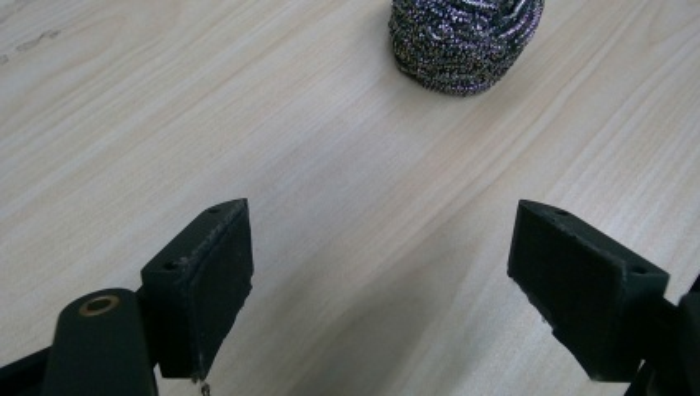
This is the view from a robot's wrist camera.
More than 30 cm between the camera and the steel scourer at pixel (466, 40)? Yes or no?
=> no
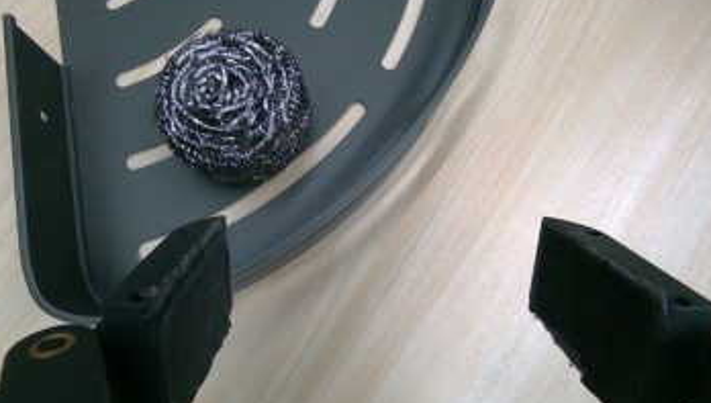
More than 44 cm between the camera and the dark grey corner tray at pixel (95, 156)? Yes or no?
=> no
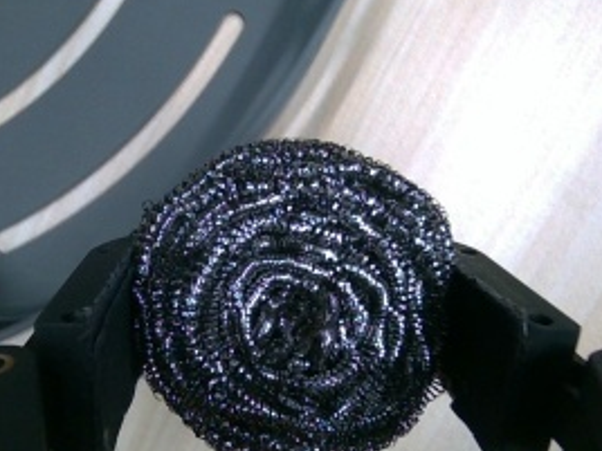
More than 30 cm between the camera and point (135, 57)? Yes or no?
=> no
